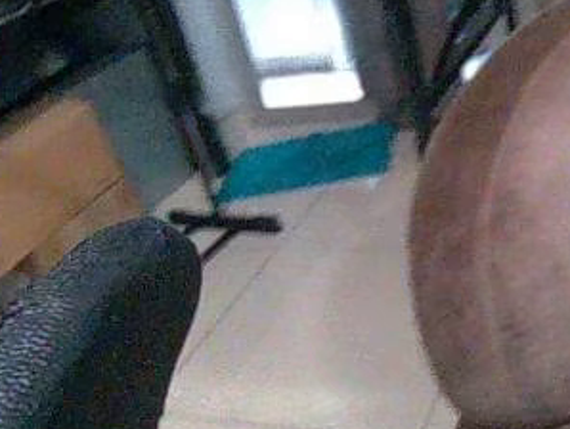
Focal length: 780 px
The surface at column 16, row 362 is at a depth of 2.7 in.
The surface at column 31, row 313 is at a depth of 3.0 in.
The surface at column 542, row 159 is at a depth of 26.0 in.
